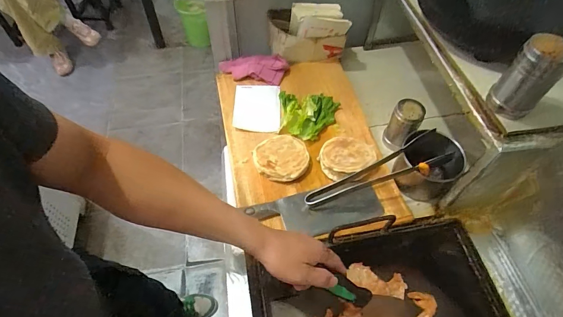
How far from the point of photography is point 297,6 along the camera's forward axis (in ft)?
2.65

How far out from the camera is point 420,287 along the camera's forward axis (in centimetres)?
59.5

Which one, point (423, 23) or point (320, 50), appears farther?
point (320, 50)

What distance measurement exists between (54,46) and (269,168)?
2.04 m

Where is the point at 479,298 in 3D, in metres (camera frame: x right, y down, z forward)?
(0.349, 0.248, 0.590)

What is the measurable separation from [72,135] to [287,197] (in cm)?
39.2

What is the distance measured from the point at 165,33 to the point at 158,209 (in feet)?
6.97

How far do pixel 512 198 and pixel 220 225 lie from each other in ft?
1.84

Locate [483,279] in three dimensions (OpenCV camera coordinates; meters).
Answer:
(0.368, 0.221, 0.609)

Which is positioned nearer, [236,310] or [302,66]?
[302,66]

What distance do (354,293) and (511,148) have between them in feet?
1.07

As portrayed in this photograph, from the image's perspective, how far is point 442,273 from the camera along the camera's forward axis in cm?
60.6

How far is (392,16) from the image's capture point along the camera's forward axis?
2.861 feet

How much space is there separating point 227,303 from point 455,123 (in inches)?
40.74

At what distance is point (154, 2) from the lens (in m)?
2.23

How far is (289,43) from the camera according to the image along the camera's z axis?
0.85 m

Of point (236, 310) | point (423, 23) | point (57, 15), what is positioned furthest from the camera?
point (57, 15)

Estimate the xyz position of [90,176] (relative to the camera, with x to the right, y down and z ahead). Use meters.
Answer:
(-0.229, 0.021, 0.401)

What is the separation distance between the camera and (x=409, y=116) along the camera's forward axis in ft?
2.26

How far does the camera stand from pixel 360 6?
849 millimetres

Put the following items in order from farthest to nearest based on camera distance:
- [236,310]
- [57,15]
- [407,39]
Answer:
[57,15] → [236,310] → [407,39]

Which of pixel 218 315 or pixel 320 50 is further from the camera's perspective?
pixel 218 315

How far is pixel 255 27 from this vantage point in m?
0.85
